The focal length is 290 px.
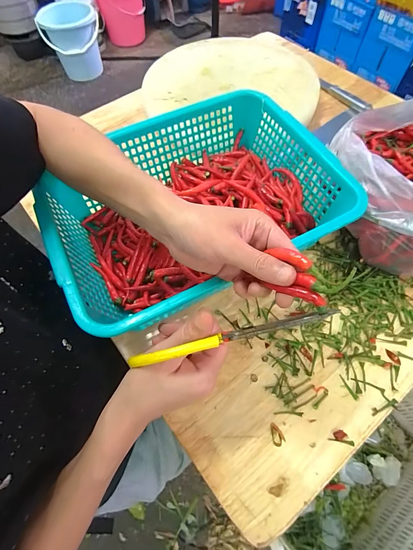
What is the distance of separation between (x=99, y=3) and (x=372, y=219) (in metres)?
2.658

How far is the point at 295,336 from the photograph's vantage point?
1.338 ft

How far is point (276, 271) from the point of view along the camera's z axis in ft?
0.811

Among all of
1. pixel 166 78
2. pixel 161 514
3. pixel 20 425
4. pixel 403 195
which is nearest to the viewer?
pixel 20 425

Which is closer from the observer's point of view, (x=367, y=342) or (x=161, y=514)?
(x=367, y=342)

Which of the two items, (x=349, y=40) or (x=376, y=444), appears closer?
(x=376, y=444)

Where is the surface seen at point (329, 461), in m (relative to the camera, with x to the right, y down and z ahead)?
(0.142, 0.215, 0.338)

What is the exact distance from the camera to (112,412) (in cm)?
27.1

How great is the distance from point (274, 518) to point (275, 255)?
28.7 centimetres

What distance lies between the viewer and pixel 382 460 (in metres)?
0.906

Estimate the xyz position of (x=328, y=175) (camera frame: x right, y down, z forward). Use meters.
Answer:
(0.170, -0.139, 0.409)

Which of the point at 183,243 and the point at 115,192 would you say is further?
the point at 115,192

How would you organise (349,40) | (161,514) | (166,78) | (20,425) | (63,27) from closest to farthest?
(20,425), (166,78), (161,514), (349,40), (63,27)

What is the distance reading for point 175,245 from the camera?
0.943 feet

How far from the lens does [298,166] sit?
1.480ft

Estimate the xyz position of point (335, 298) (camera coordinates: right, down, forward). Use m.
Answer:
(0.187, 0.034, 0.425)

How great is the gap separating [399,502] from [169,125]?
1.178 m

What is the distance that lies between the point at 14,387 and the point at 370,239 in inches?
17.83

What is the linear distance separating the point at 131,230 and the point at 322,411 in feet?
1.162

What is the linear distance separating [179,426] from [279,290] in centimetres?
22.5

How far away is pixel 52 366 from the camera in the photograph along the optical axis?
1.029 ft

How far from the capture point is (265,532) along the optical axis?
1.019 ft

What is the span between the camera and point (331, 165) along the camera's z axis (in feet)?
1.307
